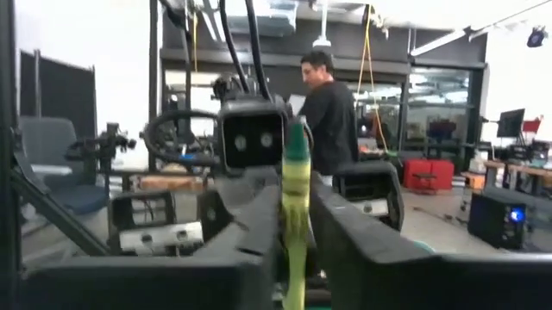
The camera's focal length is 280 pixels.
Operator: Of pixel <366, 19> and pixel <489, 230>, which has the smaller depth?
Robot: pixel <489, 230>
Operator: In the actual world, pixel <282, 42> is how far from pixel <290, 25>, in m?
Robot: around 0.39 m
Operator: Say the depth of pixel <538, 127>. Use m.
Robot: around 3.15 m
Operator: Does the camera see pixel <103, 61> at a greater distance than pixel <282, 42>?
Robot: no
